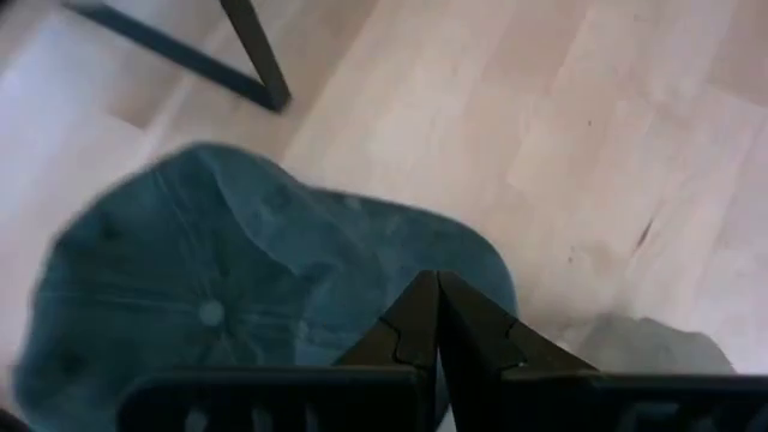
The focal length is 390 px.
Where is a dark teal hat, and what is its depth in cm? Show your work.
Location: (240, 300)
Edges: (28, 324), (419, 210)
Size in the image = sqrt((419 - 28)^2 + (324 - 210)^2) = 407 px
True size ≈ 21.6 cm
Distance = focal length * true size / size in the image = 390 * 21.6 / 407 = 20.7 cm
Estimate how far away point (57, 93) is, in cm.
27.0
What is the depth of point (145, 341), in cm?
21.2
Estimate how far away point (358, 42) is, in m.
0.280
